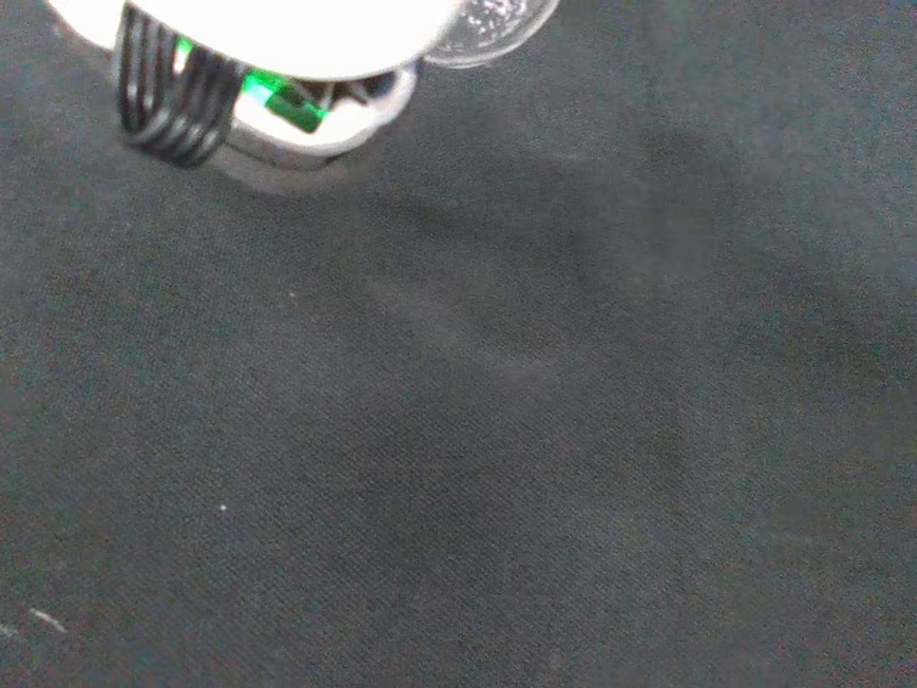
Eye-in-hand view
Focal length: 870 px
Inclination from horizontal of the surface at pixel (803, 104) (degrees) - 0°
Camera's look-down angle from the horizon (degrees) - 63°
